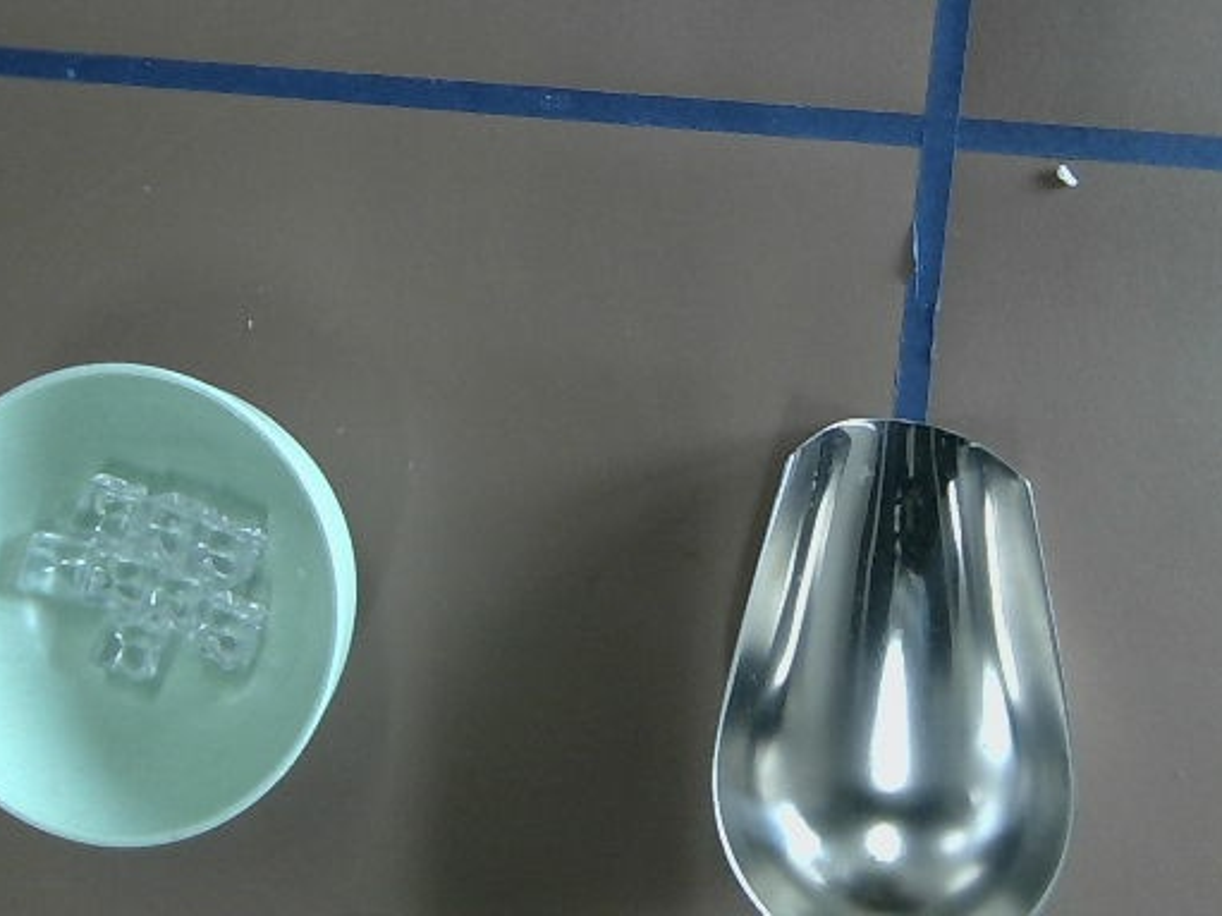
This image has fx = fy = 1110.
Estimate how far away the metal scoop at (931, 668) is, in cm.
31.7
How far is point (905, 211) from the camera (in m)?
0.340
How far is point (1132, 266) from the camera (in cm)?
33.2
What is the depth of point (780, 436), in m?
0.344
